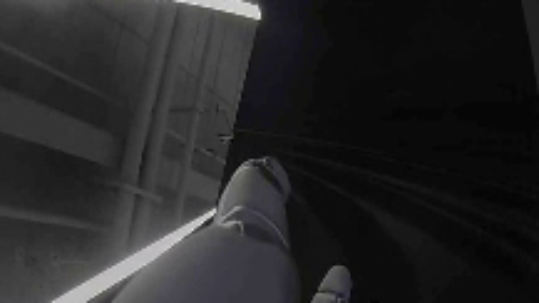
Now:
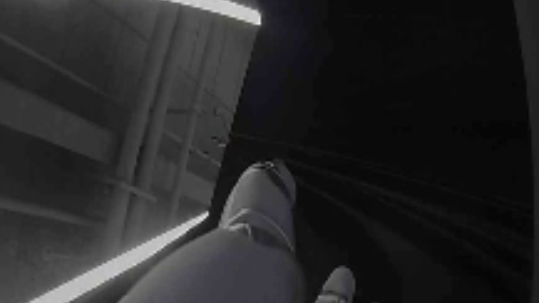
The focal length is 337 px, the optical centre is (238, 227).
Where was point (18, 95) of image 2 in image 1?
[20, 103]
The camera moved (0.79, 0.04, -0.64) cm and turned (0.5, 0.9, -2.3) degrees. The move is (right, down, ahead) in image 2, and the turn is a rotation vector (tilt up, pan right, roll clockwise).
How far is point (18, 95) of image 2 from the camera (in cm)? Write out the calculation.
Same point in image 1: (20, 103)
Lens distortion: too large to triangulate
Depth by eye ≈ 179.4 cm
